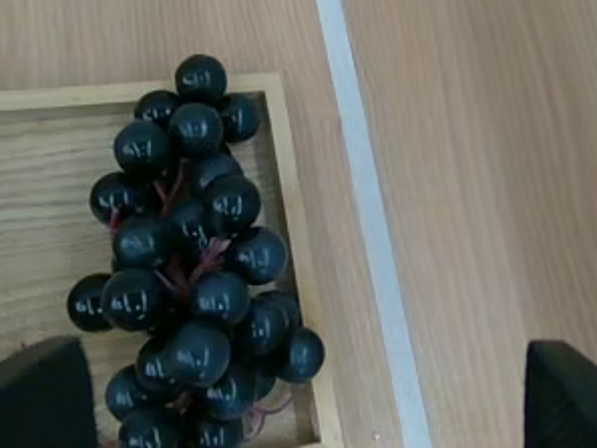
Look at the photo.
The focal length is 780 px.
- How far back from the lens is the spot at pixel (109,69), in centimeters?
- 34 centimeters
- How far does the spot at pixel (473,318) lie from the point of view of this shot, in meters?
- 0.35 meters
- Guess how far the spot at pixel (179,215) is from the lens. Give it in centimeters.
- 29 centimeters
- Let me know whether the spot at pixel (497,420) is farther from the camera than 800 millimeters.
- no
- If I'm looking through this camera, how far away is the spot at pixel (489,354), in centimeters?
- 35 centimeters
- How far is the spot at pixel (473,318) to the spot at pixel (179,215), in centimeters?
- 14 centimeters
